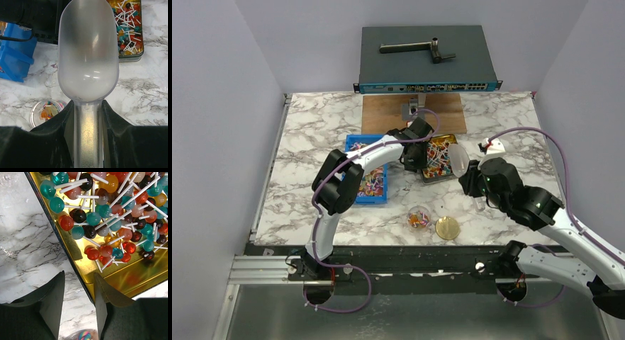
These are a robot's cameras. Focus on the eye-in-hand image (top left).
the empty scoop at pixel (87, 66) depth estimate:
12 cm
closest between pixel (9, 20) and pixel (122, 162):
pixel (122, 162)
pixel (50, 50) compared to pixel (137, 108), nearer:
pixel (137, 108)
